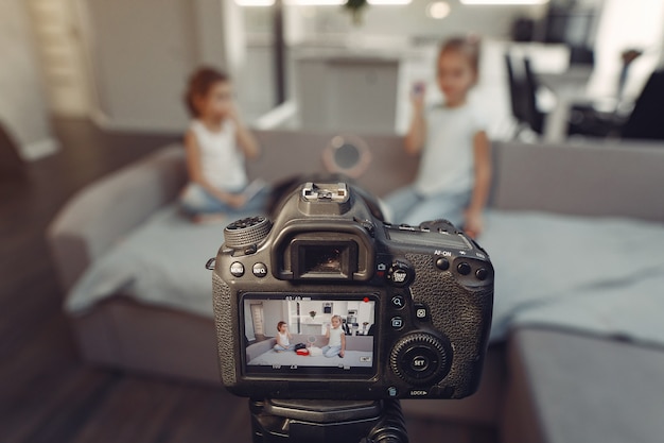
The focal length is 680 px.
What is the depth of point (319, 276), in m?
0.342
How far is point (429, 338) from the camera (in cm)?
35.6
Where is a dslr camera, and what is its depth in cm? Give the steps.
Location: (349, 303)
Edge pixels: (213, 288), (489, 316)
Apparent size = √((489 - 213)² + (316 - 288)²) = 277 px
Real size ≈ 14.3 cm
Depth = focal length · real size / apparent size = 680 · 14.3 / 277 = 35.1 cm
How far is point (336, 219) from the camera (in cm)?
33.4
